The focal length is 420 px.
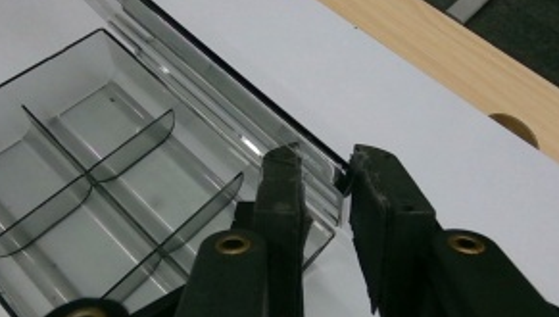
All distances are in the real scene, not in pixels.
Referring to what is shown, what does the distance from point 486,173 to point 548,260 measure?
0.064 meters

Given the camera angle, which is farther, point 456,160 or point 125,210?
point 456,160

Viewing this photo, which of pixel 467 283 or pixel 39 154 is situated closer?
pixel 467 283

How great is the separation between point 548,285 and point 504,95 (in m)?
0.165

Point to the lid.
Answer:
(175, 70)

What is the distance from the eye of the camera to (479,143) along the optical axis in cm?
29.0

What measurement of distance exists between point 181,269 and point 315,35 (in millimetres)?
201

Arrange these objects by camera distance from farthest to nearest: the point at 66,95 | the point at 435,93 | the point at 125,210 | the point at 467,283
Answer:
the point at 435,93, the point at 66,95, the point at 125,210, the point at 467,283

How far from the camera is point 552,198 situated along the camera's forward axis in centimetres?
27.5

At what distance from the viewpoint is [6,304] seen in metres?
0.174

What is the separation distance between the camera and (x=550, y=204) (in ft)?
0.894

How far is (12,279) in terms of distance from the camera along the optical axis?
220 millimetres

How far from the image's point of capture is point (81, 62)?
251 mm

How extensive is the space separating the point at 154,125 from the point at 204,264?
19.2 centimetres

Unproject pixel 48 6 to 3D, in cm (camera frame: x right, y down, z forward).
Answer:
(-17.0, -11.2, 31.0)

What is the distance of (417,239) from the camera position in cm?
7.5

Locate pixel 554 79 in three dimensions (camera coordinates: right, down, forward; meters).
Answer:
(0.811, -0.233, 1.199)

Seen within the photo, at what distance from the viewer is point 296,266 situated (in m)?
0.077
